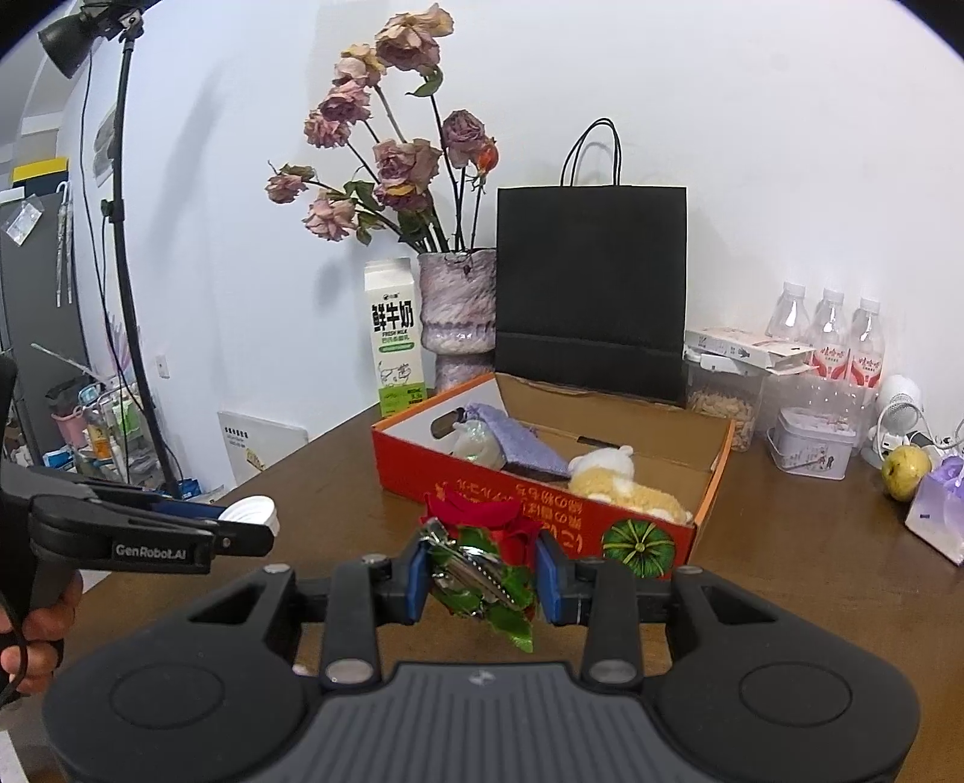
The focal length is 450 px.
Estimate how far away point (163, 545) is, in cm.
13.9
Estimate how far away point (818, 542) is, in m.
0.337
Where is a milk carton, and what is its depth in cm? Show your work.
Location: (390, 283)
Endpoints: (371, 339), (420, 333)
Size in pixels = √((420 − 371)² + (339 − 333)²) = 49 px
Real size ≈ 7.0 cm
Depth = focal length × real size / size in pixels = 450 × 7.0 / 49 = 64.3 cm
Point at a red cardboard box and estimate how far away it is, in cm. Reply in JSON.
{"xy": [681, 447], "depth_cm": 48.6}
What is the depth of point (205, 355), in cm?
112.9
